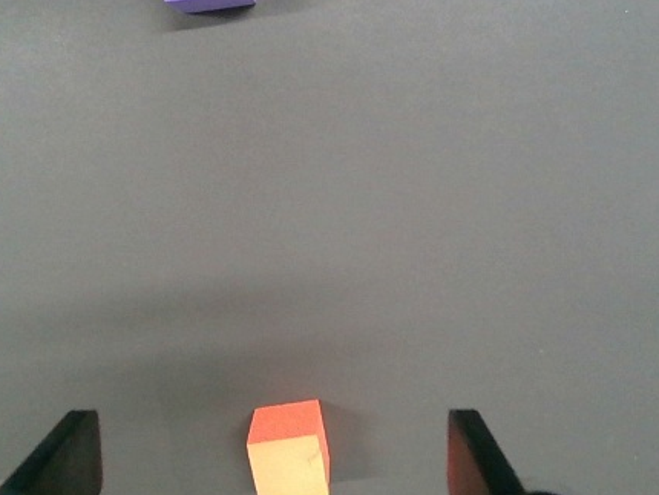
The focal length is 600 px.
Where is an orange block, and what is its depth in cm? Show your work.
Position in the image: (285, 442)
Opposite edges: (250, 460), (327, 449)
Span in the image = sqrt((327 - 250)**2 + (460 - 449)**2) = 78 px
True span ~ 6.6 cm
Distance from the camera = focal length * true span / span in the image = 600 * 6.6 / 78 = 50.8 cm
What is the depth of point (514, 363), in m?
0.53
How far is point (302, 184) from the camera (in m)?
0.51
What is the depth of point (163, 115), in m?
0.50
